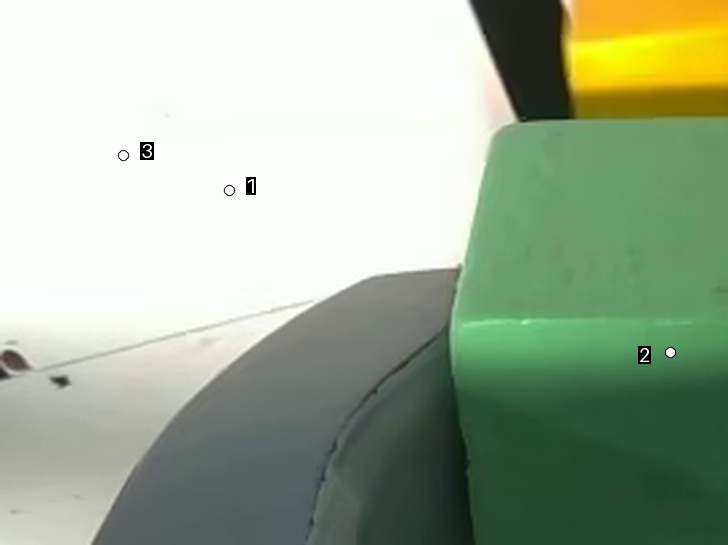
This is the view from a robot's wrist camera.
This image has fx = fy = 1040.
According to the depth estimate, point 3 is 10 in from the camera.
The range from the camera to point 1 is 10 in.
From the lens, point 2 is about 4 in away.
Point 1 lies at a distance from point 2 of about 7 in.
